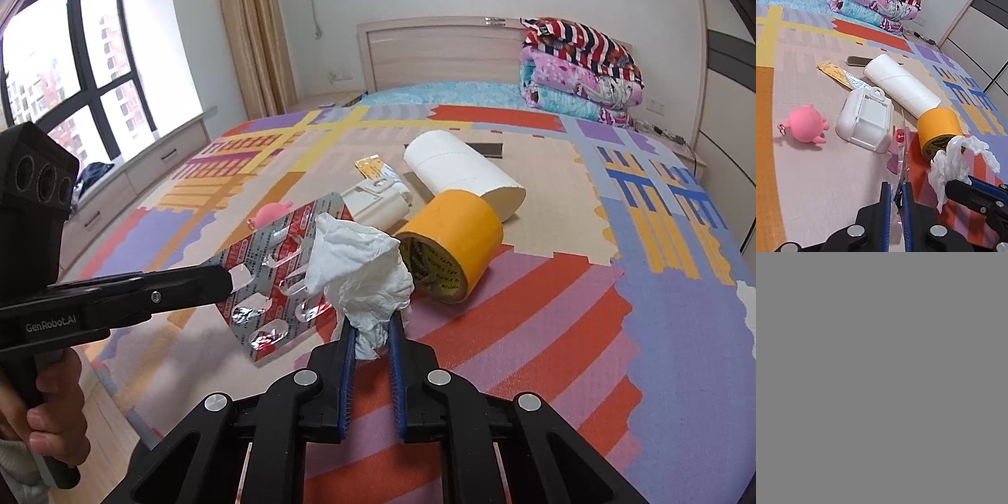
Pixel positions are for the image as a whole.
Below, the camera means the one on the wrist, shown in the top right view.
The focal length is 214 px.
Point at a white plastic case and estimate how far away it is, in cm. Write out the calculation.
Position in the image: (864, 121)
Edges: (842, 107), (892, 126)
Size in pixels = √((892 - 842)² + (126 - 107)²) = 53 px
True size ≈ 5.0 cm
Distance from the camera = focal length × true size / size in pixels = 214 × 5.0 / 53 = 20.2 cm
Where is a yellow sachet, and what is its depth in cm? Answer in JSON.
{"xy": [833, 72], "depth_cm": 24.0}
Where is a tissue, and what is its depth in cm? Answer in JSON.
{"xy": [950, 166], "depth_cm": 16.9}
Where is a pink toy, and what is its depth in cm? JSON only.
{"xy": [806, 125], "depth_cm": 15.1}
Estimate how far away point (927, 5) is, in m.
1.87
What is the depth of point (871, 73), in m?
0.25
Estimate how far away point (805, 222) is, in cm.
12.2
